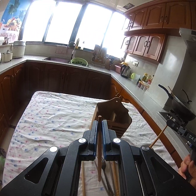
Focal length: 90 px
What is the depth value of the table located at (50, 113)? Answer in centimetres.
Along the camera's viewing axis, the table located at (50, 113) is 42.8 cm out.
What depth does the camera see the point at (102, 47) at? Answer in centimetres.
The range from the camera to the point at (102, 47) is 168.1 cm.
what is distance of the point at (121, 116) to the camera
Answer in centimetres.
In this image, the depth of the point at (121, 116) is roughly 39.8 cm.
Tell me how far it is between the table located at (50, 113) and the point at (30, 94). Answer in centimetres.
The distance from the table located at (50, 113) to the point at (30, 94) is 134.2 cm.
